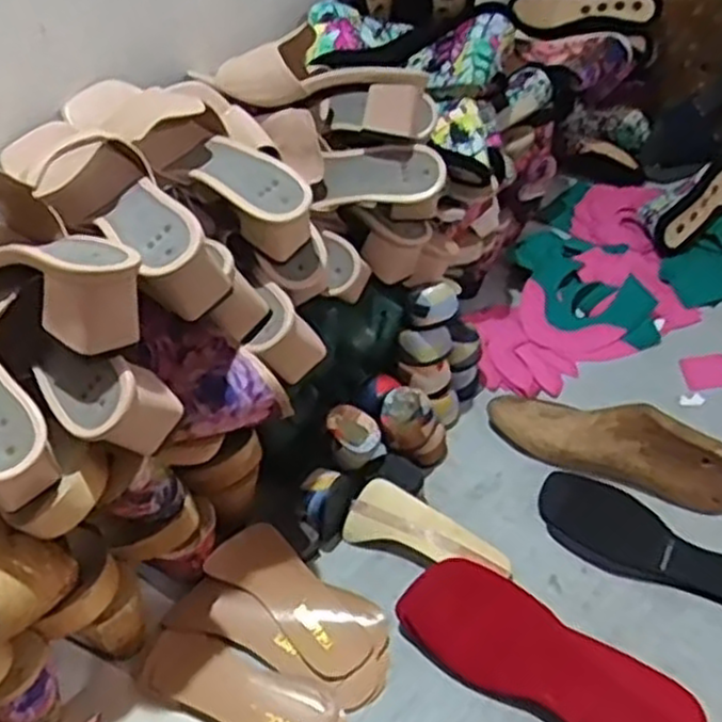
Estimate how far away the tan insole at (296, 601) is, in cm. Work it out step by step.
Edges: (231, 537), (369, 659)
Real size ≈ 15.4 cm
Size in the image = √((369 - 231)² + (659 - 537)²) = 184 px
Focal length ≈ 800 px
Depth = focal length × real size / size in the image = 800 × 15.4 / 184 = 67.0 cm
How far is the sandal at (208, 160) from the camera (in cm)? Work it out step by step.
Edges: (89, 87), (310, 238)
Real size ≈ 22.6 cm
Size in the image = √((310 - 89)² + (238 - 87)²) = 268 px
Depth = focal length × real size / size in the image = 800 × 22.6 / 268 = 67.5 cm
